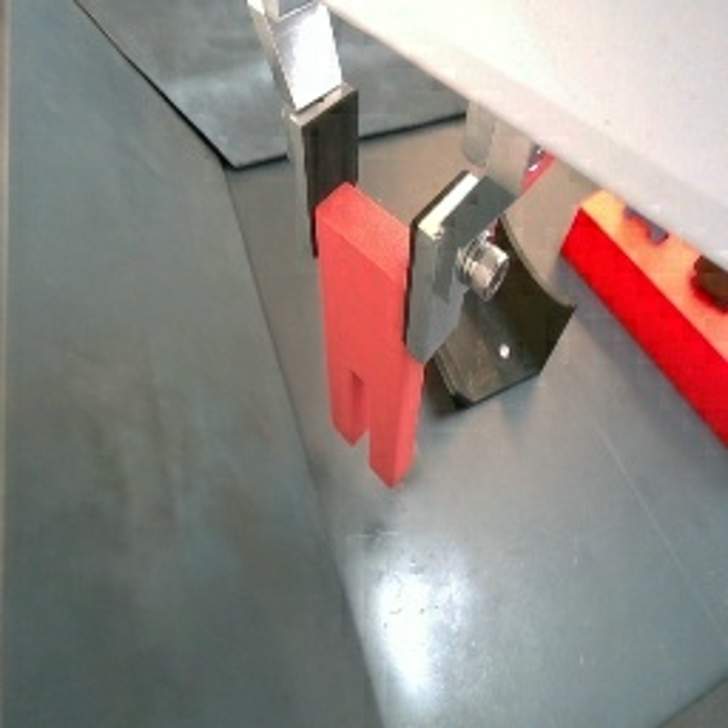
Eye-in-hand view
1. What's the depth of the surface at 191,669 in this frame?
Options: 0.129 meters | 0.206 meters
0.206 meters
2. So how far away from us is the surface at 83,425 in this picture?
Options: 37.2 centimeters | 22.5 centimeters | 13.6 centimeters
22.5 centimeters
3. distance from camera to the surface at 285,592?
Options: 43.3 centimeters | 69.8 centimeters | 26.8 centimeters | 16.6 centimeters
26.8 centimeters
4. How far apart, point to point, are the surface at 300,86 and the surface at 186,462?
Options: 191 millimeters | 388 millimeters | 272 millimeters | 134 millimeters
191 millimeters
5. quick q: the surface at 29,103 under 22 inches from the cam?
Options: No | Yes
Yes
